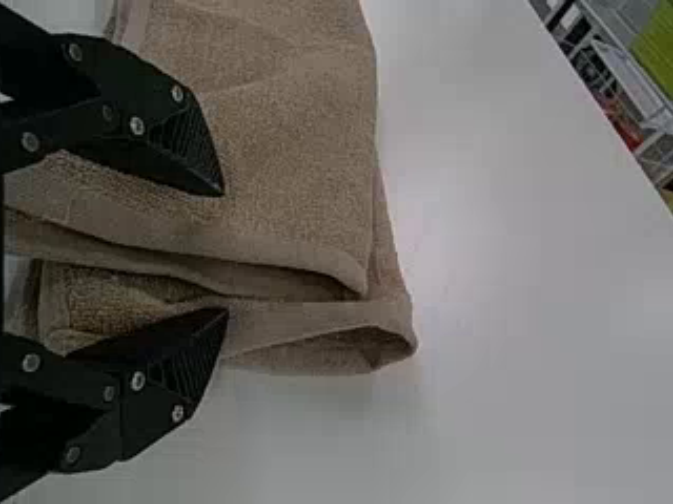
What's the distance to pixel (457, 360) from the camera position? approx. 0.242 m
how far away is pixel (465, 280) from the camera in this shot approx. 0.279 m
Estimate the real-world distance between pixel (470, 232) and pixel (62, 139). approx. 0.245 m
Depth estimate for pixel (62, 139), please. approx. 0.123 m
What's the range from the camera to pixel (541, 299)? approx. 0.296 m
